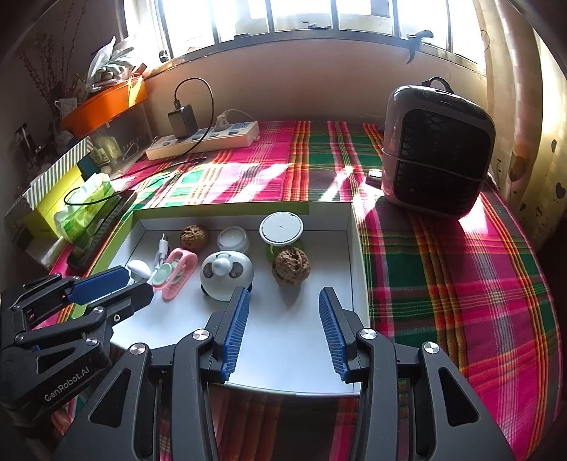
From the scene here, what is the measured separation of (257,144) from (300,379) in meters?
0.357

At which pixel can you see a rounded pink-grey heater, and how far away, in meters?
(438, 149), 0.145 meters

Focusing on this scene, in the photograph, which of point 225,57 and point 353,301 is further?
point 225,57

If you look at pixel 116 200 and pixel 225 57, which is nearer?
pixel 116 200

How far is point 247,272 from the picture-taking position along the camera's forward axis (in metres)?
0.163

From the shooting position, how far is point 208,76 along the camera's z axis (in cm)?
40.4

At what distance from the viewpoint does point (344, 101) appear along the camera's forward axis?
1.331 feet

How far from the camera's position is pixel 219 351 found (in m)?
0.071

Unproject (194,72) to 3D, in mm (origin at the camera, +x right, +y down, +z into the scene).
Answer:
(-220, -413, 398)

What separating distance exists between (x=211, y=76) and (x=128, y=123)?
9.87 inches

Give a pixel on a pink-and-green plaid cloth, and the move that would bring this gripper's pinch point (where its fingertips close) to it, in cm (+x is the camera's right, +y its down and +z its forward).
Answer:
(461, 270), offset (17.0, -0.6, 2.5)

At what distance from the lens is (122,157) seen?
0.427 m

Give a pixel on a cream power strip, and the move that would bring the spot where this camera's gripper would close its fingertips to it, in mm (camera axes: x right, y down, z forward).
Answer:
(204, 138), offset (-146, -222, 231)

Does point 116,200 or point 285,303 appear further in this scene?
point 116,200

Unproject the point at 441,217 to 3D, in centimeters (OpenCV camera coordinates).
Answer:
(17.6, -2.3, 19.2)

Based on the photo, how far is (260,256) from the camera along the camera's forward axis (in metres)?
0.191

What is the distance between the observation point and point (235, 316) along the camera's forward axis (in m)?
0.091

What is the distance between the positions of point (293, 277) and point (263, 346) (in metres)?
0.054

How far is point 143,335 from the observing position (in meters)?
0.146

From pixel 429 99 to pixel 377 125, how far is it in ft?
0.996
